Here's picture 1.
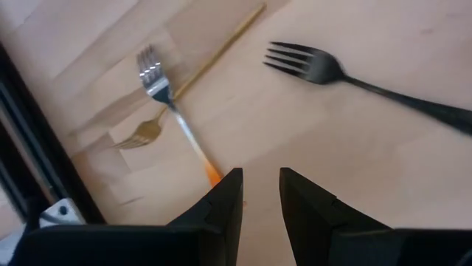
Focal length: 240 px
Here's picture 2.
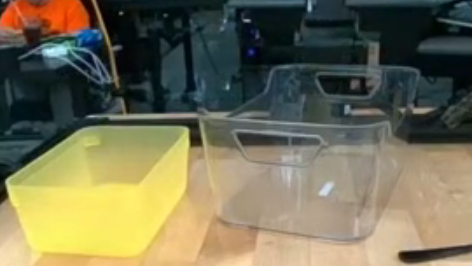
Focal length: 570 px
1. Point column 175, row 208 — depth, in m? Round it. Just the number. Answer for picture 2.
0.57
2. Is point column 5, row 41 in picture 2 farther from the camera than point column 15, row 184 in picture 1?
Yes
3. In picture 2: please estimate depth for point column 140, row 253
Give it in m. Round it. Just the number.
0.49
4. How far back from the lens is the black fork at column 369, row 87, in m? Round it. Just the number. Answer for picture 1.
0.19
